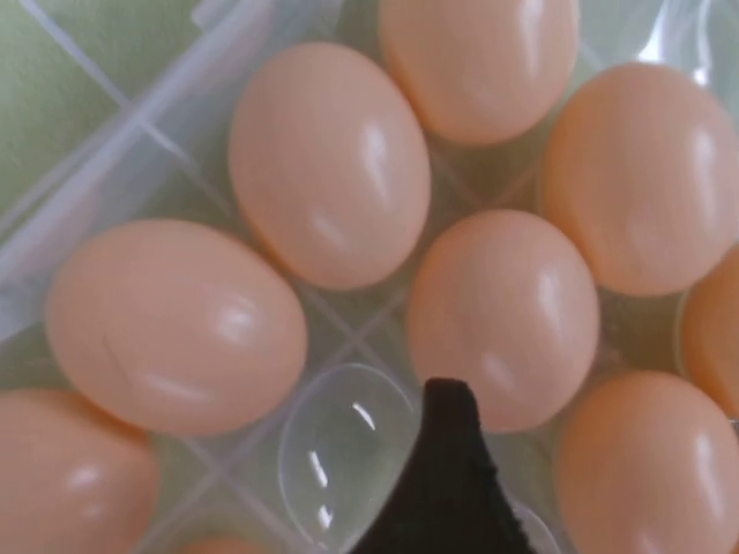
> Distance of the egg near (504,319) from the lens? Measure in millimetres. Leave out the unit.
146
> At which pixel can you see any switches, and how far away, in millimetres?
No switches in this image.
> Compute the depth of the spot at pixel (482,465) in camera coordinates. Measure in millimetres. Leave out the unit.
85
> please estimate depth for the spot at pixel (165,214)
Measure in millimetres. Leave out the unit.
184
